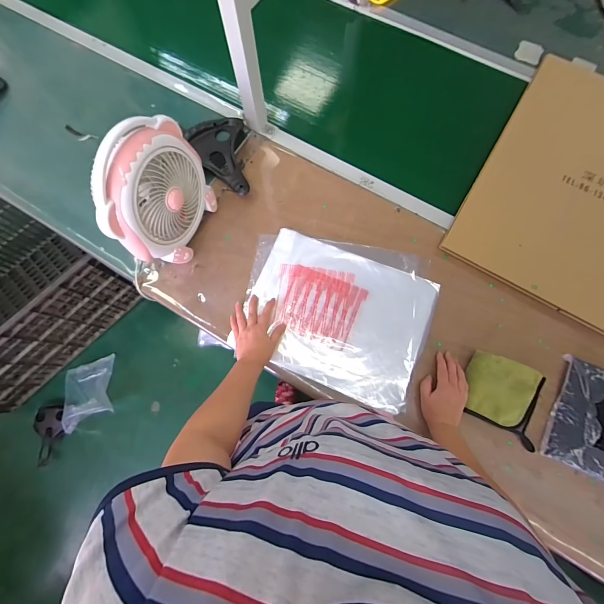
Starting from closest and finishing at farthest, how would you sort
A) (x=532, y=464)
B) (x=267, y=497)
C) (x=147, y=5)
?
(x=267, y=497), (x=532, y=464), (x=147, y=5)

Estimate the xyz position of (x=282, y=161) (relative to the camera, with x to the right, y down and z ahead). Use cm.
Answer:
(-5.2, -36.9, 80.1)

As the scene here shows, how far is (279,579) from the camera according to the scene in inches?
6.98

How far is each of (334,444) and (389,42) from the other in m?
1.193

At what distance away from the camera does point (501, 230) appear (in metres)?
1.110

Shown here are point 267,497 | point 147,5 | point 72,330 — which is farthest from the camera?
point 147,5

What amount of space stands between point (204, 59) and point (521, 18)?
1471mm

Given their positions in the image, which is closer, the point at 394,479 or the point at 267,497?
the point at 267,497

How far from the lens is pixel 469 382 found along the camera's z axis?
62.8cm

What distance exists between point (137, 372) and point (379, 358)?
1.170 metres

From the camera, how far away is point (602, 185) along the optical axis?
732 millimetres

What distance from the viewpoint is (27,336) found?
1107mm

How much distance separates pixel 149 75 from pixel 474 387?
1.169m

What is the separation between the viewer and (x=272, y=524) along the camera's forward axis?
19.5 cm

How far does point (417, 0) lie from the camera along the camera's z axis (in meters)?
0.892

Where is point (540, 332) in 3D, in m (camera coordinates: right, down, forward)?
(0.506, 0.065, 0.648)

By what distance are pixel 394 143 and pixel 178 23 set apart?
1337 mm

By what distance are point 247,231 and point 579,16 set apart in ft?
3.590

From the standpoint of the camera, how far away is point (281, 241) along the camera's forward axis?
73.7cm

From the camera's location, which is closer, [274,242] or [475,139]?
[274,242]

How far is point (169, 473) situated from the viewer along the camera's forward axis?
268 millimetres

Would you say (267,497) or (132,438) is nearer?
(267,497)

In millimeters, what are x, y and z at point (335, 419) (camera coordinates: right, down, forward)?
(37, 128, 333)
